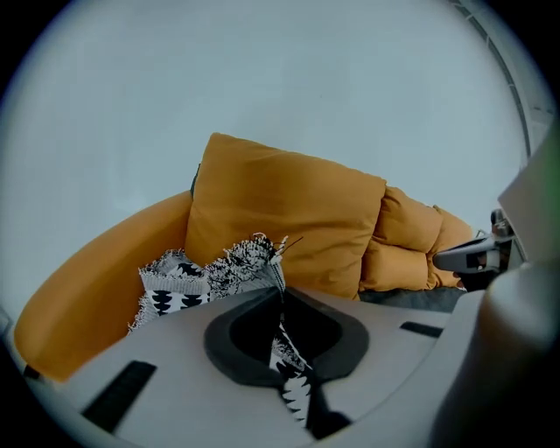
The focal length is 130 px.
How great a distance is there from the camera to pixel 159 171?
17.97 inches

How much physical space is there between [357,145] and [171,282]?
2.183ft

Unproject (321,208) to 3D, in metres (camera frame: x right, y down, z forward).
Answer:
(0.089, -0.032, 0.275)

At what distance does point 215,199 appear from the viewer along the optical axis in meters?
0.285

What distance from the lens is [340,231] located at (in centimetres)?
28.3

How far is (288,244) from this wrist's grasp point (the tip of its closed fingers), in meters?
0.169

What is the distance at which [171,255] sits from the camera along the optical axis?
0.904ft

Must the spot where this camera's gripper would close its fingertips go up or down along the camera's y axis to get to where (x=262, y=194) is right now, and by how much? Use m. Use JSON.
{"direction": "up", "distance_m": 0.114}

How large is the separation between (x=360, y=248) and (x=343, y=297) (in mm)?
126

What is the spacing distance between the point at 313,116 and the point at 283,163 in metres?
0.257

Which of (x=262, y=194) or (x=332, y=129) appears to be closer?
(x=262, y=194)

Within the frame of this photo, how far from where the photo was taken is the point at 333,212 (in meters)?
0.277

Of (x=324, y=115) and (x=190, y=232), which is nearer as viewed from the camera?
(x=190, y=232)

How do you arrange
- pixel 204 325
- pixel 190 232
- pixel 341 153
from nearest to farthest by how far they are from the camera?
pixel 204 325, pixel 190 232, pixel 341 153

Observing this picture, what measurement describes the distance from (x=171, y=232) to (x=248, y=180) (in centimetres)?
23.5

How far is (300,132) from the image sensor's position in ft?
1.272

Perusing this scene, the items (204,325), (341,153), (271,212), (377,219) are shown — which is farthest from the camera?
(341,153)

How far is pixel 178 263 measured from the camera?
0.930 ft

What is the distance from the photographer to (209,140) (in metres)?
0.312

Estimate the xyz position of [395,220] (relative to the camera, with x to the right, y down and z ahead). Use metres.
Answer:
(0.336, -0.010, 0.312)

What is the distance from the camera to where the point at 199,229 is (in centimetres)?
29.5

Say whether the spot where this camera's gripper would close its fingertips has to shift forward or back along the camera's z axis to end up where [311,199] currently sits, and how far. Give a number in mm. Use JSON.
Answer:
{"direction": "forward", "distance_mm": 163}

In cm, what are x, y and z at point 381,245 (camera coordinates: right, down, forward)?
(31.5, 6.8, 35.2)

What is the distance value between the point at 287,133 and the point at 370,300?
58.3cm

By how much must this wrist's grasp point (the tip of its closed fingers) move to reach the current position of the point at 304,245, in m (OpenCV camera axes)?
(0.044, -0.007, 0.167)

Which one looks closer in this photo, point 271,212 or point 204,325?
point 204,325

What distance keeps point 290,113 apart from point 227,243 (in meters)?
0.440
